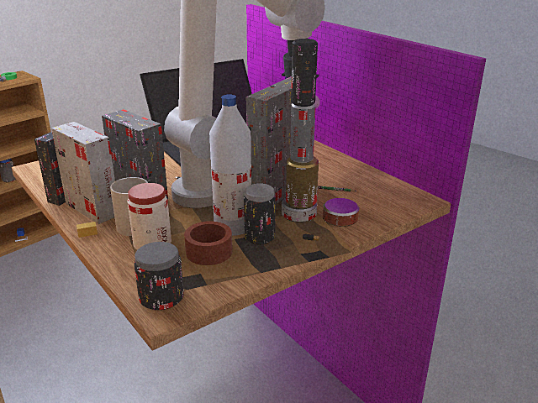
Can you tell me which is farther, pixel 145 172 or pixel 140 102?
pixel 140 102

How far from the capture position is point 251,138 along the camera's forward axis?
1.291m

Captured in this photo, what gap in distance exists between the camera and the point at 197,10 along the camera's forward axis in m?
1.195

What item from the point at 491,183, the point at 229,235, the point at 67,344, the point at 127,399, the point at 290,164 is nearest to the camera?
the point at 229,235

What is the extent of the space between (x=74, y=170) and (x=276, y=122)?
481mm

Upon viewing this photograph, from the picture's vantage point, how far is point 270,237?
1.227m

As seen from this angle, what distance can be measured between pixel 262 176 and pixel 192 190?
186 mm

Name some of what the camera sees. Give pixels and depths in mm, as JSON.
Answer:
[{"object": "can", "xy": [303, 133], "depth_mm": 1224}, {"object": "box", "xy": [135, 147], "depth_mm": 1311}]

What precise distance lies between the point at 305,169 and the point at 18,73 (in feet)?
6.538

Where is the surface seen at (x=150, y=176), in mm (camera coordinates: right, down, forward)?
(-287, -60, 1346)

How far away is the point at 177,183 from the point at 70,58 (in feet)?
8.025

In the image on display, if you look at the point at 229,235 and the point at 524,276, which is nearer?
the point at 229,235

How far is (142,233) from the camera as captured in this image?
1171 mm

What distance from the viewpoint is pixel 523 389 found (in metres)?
2.020

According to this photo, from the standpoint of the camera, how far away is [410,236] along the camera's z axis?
1.551 metres

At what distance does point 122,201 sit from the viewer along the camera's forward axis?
4.004 ft

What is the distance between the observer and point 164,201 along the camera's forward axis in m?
1.166

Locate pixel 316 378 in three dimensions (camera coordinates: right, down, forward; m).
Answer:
(0.176, 0.654, 2.064)
